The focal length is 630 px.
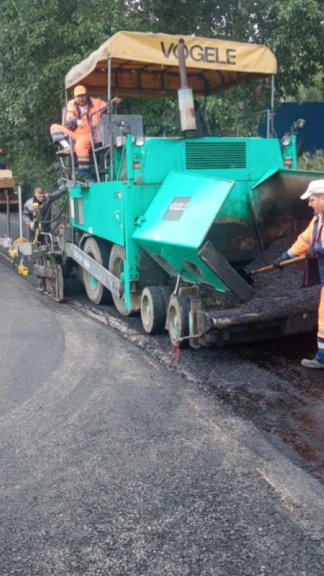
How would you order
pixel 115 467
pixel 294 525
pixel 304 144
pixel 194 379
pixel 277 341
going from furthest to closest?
pixel 304 144, pixel 277 341, pixel 194 379, pixel 115 467, pixel 294 525

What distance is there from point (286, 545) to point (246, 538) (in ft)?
0.60

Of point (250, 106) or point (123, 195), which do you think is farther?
point (250, 106)

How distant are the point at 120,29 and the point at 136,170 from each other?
21.7 ft

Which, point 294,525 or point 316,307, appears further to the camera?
point 316,307

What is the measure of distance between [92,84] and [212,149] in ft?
8.63

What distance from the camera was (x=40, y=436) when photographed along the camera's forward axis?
404 centimetres

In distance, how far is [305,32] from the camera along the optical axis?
1126cm

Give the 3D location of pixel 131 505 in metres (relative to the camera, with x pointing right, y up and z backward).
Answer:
(-0.15, -1.09, -3.17)

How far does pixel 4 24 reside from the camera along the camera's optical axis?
1222cm

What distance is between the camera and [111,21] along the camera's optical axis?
11.6 metres

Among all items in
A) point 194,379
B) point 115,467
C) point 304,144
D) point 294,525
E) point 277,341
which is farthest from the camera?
point 304,144

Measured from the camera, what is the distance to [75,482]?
343 cm

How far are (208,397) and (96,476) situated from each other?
134cm

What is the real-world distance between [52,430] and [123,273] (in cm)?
250

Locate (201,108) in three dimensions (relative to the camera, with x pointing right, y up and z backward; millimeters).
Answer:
(506, 2297, -7987)

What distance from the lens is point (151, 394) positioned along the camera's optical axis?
4727 mm

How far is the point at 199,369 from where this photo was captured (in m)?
5.26

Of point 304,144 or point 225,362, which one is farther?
point 304,144

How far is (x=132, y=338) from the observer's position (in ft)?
20.9

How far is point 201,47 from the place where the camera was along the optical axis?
6.50 meters

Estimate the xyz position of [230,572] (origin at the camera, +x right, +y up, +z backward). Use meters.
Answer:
(0.29, -1.18, -2.62)

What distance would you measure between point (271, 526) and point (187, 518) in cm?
40
